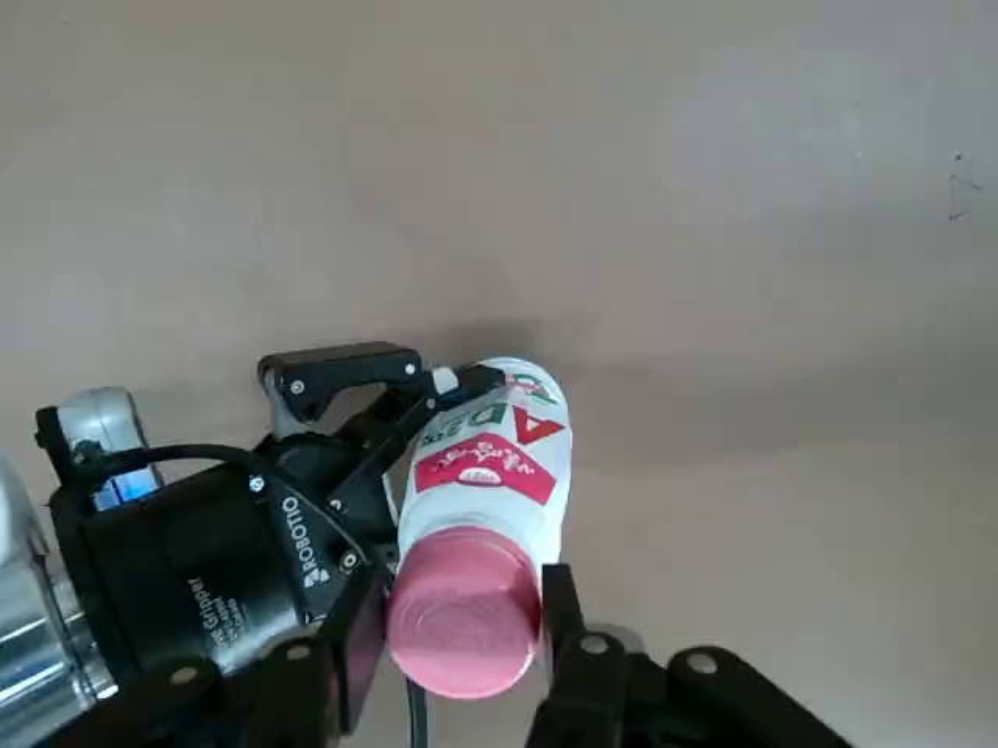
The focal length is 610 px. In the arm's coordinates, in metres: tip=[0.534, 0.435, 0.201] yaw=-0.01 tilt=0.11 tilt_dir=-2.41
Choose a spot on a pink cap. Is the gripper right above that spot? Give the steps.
Pink cap: pixel (465, 616)
Spot straight below the gripper: (468, 588)
Error right in the picture ~ 0.001 m
Error up in the picture ~ -0.003 m
Picture right, in the arm's axes = (cos(yaw), sin(yaw)) = (cos(-0.01), sin(-0.01)) = (1.000, -0.010)
Picture up, in the arm's axes = (-sin(yaw), cos(yaw)) = (0.010, 1.000)
Move = error right * picture right + error up * picture up = 0.001 * (1.000, -0.010) + (-0.003) * (0.010, 1.000) = (0.001, -0.003) m
Target = tip + move = (0.534, 0.435) + (0.001, -0.003) = (0.535, 0.432) m
Distance to move = sqrt(0.001**2 + (-0.003)**2) = 0.003 m
Lined up (within 0.02 m)? 0.003 < 0.02, so yes
